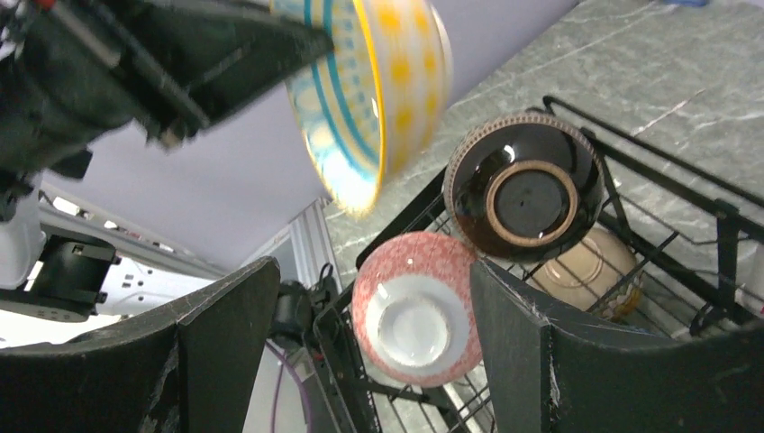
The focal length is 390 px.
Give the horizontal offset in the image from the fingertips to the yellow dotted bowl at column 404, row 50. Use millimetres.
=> right: 11 mm
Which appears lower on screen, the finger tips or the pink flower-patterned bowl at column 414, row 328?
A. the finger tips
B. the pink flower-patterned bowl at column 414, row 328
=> B.
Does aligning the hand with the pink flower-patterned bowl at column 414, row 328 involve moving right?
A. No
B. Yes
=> B.
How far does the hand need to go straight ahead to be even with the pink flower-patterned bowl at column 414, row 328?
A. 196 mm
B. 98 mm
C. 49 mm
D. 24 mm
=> D.
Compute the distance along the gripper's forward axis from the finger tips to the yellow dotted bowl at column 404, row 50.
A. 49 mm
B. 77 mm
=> A.
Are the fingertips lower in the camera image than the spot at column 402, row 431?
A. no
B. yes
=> A.
